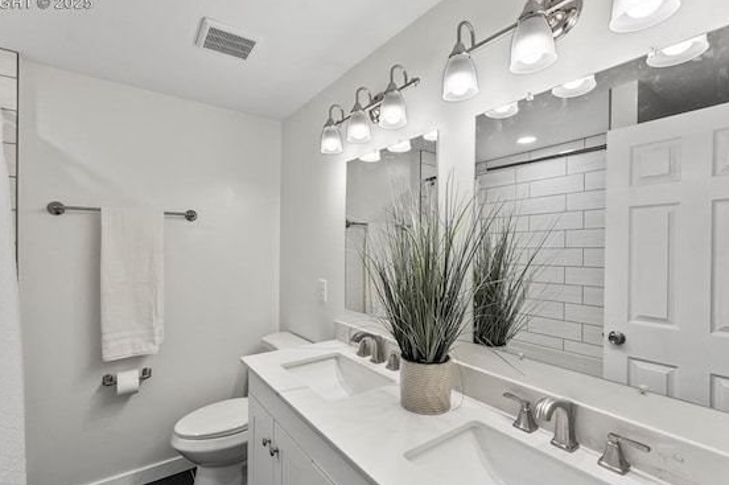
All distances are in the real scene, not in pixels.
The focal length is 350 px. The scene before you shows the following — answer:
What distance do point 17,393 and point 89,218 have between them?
898 millimetres

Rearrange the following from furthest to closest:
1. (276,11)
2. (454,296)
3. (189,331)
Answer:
(189,331) → (276,11) → (454,296)

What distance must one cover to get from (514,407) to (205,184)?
6.59ft

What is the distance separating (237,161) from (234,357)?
1.28m

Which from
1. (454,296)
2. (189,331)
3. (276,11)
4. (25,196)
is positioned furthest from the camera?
(189,331)

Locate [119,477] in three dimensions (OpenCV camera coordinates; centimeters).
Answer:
(-133, 128, 183)

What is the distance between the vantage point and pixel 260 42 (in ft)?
5.07

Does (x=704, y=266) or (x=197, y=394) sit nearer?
(x=704, y=266)

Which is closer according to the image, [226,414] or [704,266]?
[704,266]

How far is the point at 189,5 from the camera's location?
1.31 metres

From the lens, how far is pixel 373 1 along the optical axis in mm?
1305

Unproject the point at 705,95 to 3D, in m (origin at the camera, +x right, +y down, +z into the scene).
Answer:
(0.71, -0.30, 0.75)

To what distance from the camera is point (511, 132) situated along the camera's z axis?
1.09 m

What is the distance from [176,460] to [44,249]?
4.51 ft

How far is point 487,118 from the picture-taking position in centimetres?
115

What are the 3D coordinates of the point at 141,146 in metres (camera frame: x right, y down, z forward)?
(-1.28, -0.55, 1.95)

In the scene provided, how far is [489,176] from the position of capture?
1132 mm

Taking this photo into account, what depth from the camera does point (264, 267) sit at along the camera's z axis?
7.80 feet

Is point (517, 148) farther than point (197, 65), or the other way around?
point (197, 65)

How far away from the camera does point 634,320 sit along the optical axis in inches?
33.2

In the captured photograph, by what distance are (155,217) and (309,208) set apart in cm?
87

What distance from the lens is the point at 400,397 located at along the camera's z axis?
110cm

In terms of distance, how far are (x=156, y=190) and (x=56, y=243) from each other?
544mm
